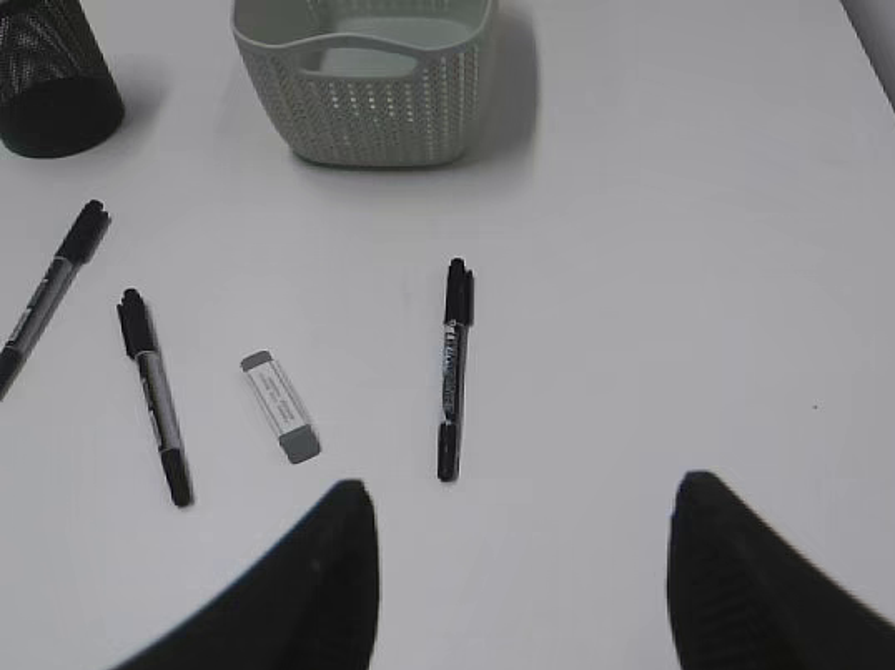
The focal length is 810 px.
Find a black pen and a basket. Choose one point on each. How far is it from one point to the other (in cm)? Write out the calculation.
Black pen: pixel (459, 278), depth ≈ 44.6 cm
Basket: pixel (363, 82), depth ≈ 45.1 cm
Offset across the image ≈ 12.1 cm
Depth offset = 45.1 - 44.6 = 0.5 cm
Total distance = √(offset across the image² + depth offset²) = √(12.1² + 0.5²) = 12.1 cm
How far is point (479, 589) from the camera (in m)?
0.346
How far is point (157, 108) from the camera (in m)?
0.549
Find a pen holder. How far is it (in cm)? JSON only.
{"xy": [60, 103], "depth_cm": 49.8}
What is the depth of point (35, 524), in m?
0.362
